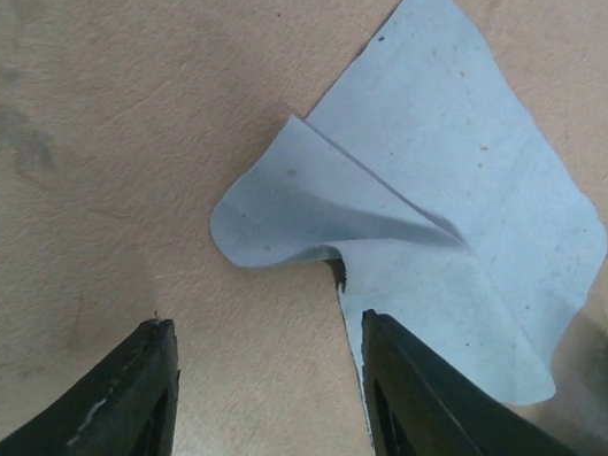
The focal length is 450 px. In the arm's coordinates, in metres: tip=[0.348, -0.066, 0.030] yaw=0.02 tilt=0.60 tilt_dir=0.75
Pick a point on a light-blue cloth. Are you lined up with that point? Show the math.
Light-blue cloth: pixel (418, 175)
Spot straight below the gripper: (234, 313)
Offset right in the image ≈ 0.059 m
Offset up in the image ≈ 0.033 m
Image right, in the arm's axes = (cos(yaw), sin(yaw)) = (cos(0.02), sin(0.02)) = (1.000, 0.020)
Image up, in the arm's axes = (-sin(yaw), cos(yaw)) = (-0.020, 1.000)
Move = offset right × image right + offset up × image up = 0.059 × (1.000, 0.020) + 0.033 × (-0.020, 1.000) = (0.058, 0.034) m
Goal = tip + move = (0.348, -0.066) + (0.058, 0.034) = (0.406, -0.032) m
Distance to move = √(0.058² + 0.034²) = 0.067 m
Lined up (within 0.02 m)? 0.067 ≥ 0.02, so no
